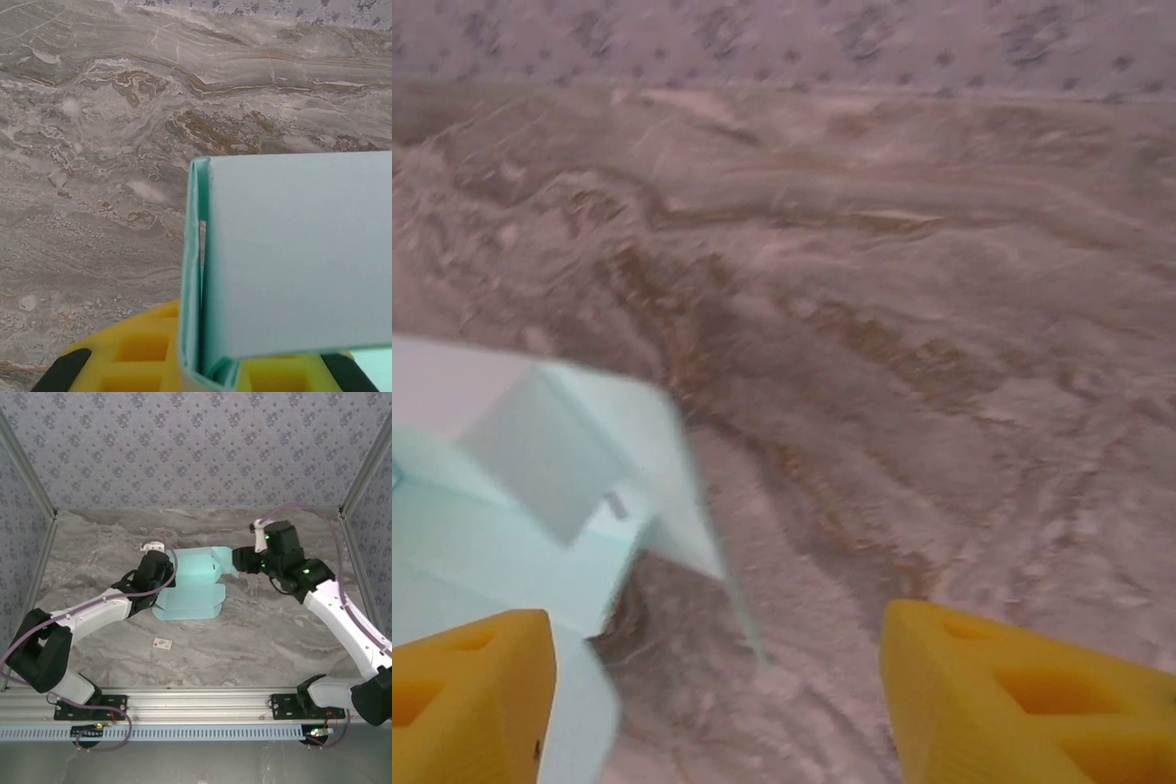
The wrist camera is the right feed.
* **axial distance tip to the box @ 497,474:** 0.085 m.
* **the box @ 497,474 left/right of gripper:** Left.
